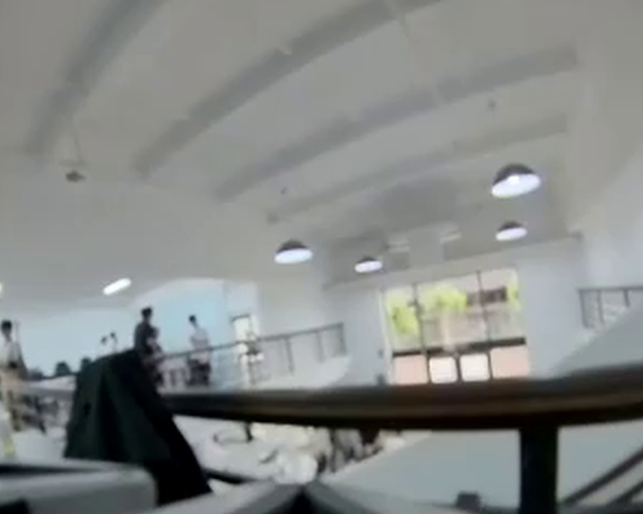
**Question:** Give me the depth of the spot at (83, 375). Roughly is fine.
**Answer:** Approx. 63 centimetres.

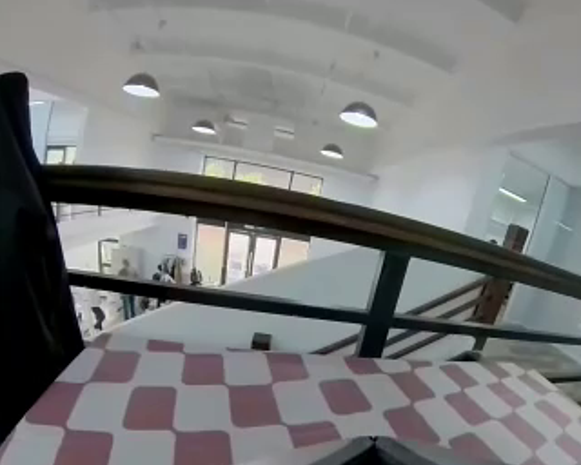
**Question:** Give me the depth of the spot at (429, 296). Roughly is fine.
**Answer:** Approx. 191 centimetres.

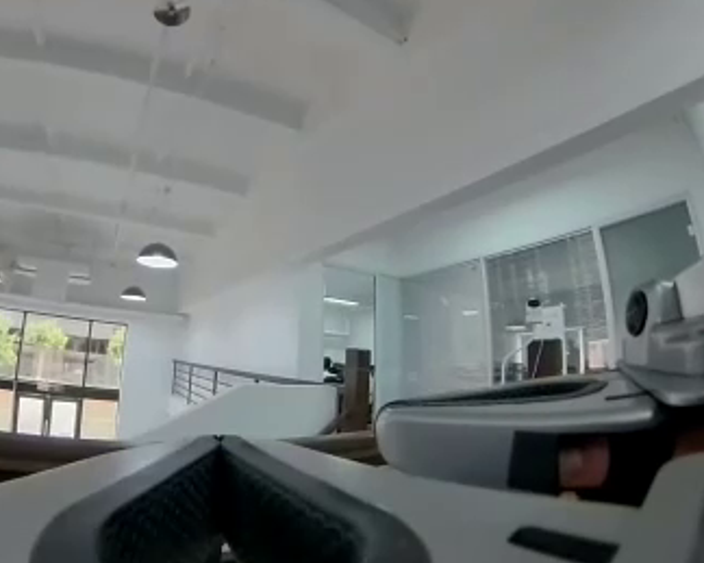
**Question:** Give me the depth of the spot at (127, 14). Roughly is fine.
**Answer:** Approx. 174 centimetres.

